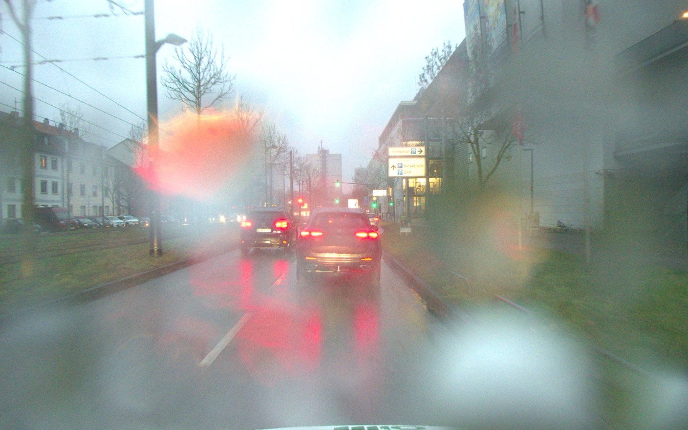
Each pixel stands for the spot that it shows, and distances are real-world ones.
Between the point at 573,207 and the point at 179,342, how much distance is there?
1325 inches

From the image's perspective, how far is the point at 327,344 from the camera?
456 inches

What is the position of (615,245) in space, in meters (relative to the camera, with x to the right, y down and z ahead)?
(10.09, 1.23, 21.94)

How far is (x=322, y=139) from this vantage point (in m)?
31.1

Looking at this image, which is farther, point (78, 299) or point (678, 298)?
point (78, 299)

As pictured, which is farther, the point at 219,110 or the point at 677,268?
the point at 219,110

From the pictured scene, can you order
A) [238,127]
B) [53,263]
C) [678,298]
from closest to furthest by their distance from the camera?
[678,298]
[53,263]
[238,127]

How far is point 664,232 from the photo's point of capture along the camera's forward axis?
2278 centimetres

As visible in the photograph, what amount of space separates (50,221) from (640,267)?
499 inches

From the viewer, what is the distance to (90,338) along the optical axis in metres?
7.08

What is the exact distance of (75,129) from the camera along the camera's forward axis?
121 feet

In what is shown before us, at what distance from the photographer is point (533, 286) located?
10.2 m

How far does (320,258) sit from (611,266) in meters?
7.29

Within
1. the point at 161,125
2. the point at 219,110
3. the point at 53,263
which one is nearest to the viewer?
the point at 53,263

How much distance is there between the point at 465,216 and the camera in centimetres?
3095

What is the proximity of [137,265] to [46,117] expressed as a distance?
4388 millimetres

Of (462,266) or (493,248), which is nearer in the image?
(462,266)

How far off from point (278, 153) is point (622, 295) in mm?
40960

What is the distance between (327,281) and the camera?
1179 centimetres

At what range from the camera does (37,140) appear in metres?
10.8

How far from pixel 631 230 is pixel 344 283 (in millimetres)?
25674

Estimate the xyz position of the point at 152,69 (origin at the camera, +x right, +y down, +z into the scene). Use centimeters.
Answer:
(-570, -392, 1673)

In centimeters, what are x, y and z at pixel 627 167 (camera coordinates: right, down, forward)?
(1537, -234, 3197)
